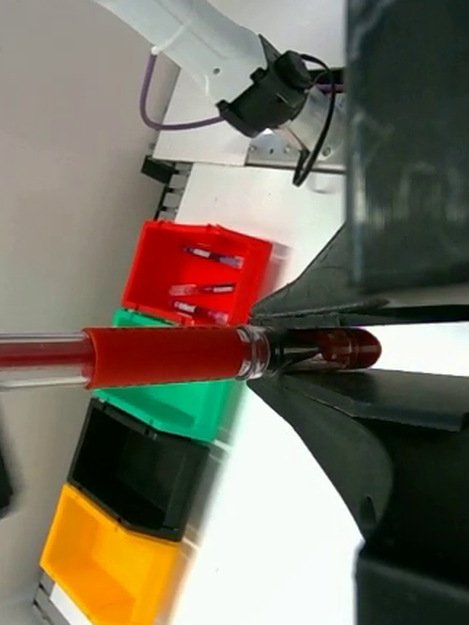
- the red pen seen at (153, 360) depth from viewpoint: 0.097m
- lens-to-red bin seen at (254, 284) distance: 0.681m
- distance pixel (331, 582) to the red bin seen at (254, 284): 0.330m
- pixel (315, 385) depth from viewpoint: 0.102m
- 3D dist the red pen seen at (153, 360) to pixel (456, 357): 0.498m
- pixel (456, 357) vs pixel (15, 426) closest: Pixel (456, 357)
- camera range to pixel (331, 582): 0.571m
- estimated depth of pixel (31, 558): 0.909m
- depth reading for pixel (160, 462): 0.747m
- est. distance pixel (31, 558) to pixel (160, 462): 0.356m
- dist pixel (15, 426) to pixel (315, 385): 0.827m
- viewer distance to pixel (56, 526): 0.743m
